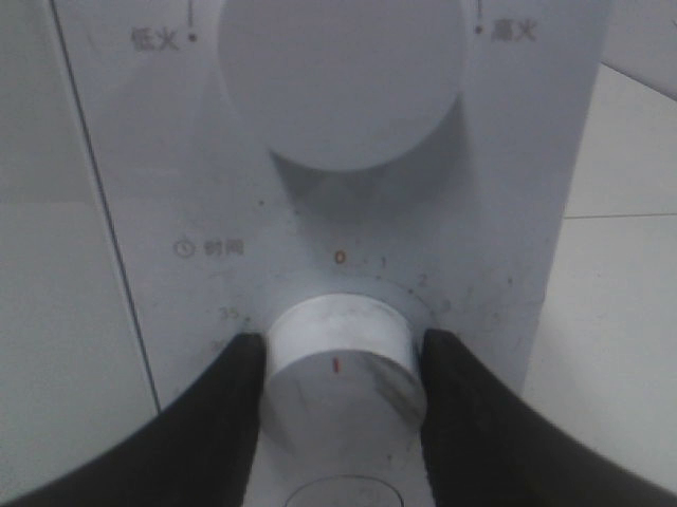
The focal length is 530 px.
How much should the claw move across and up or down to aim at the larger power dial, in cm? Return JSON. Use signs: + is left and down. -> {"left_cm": 0.0, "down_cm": -6.6}
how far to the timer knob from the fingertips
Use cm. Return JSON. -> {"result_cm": 1.4}
